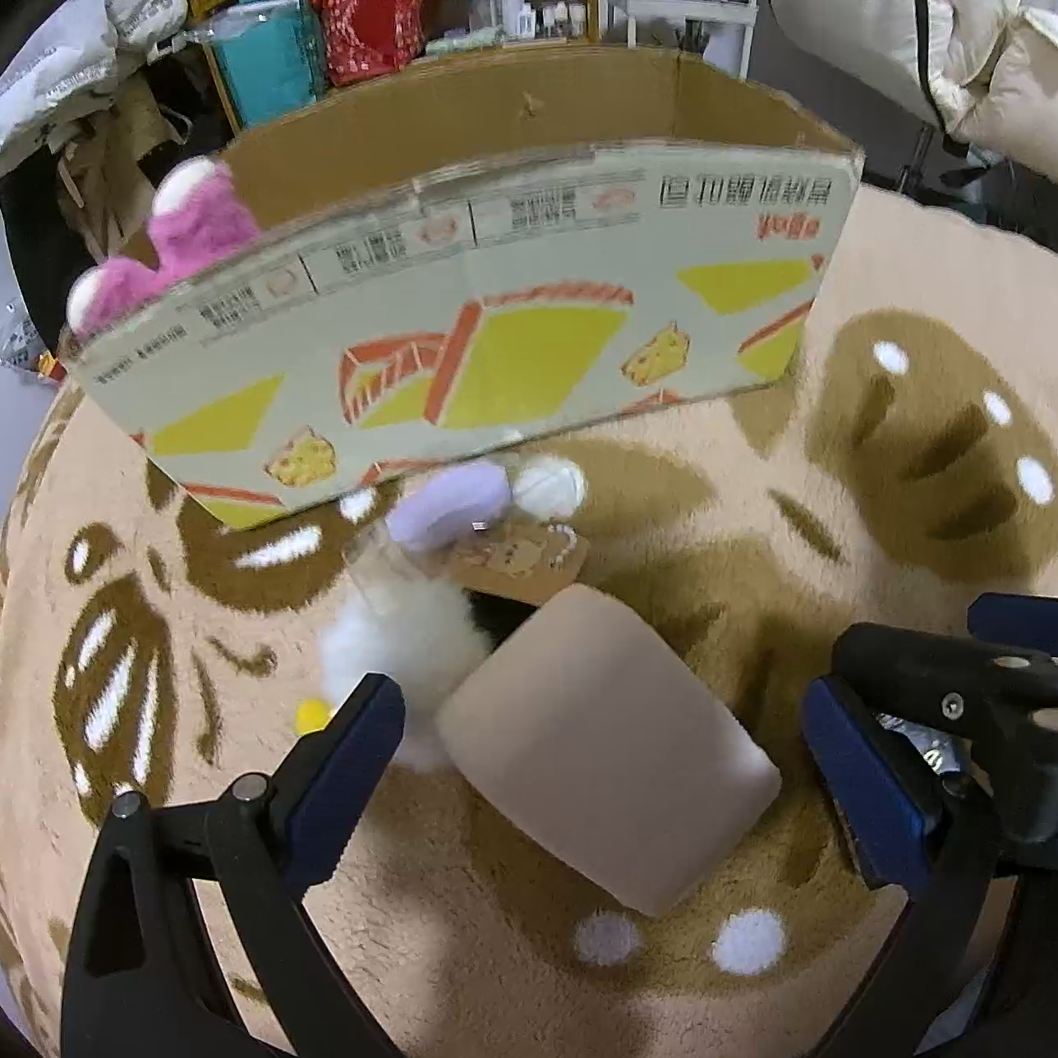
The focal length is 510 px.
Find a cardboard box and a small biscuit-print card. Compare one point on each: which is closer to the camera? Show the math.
Cardboard box: at (577, 235), depth ≈ 11.3 cm
Small biscuit-print card: at (522, 561), depth ≈ 15.6 cm
Compare the depths: 11.3 < 15.6
Closer to the camera: cardboard box
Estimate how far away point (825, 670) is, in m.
0.159
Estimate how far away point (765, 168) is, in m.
0.105
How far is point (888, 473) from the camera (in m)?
0.188
